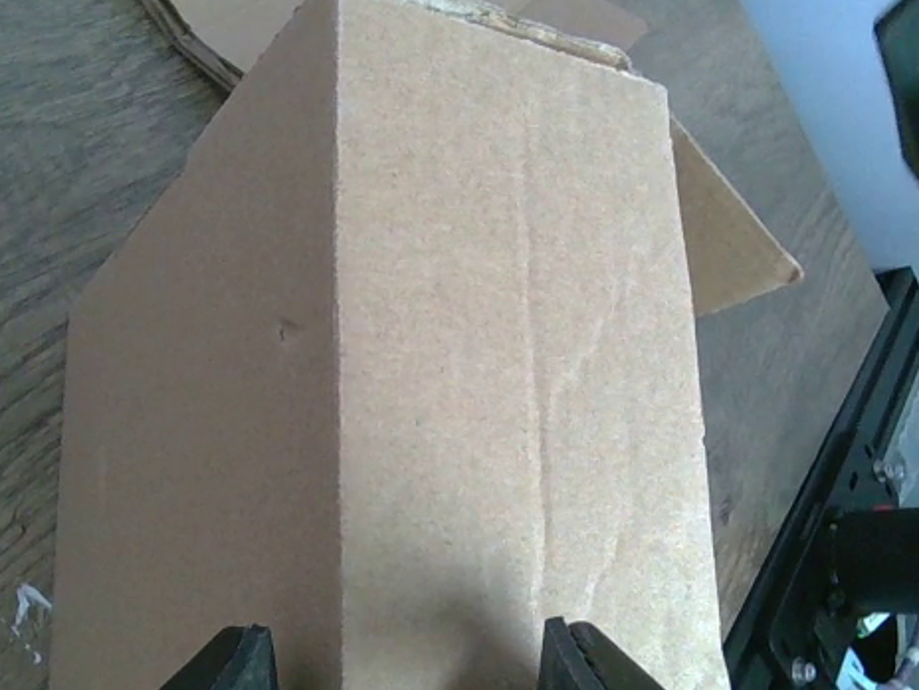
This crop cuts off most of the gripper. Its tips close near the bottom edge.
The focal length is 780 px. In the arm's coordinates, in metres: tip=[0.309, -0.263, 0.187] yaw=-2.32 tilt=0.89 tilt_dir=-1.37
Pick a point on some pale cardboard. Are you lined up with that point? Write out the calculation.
Pale cardboard: pixel (385, 425)
Going straight down, the gripper lands at: (408, 670)
Gap right in the picture ≈ -0.007 m
Gap up in the picture ≈ 0.029 m
Picture right, in the arm's axes = (cos(yaw), sin(yaw)) = (cos(-2.32), sin(-2.32)) = (-0.681, -0.732)
Picture up, in the arm's axes = (-sin(yaw), cos(yaw)) = (0.732, -0.681)
Move = gap right × picture right + gap up × picture up = -0.007 × (-0.681, -0.732) + 0.029 × (0.732, -0.681) = (0.026, -0.015) m
Target = tip + move = (0.309, -0.263) + (0.026, -0.015) = (0.335, -0.278) m
Length of the move = √(0.026² + (-0.015)²) = 0.030 m
Lined up (within 0.02 m)? 0.030 ≥ 0.02, so no
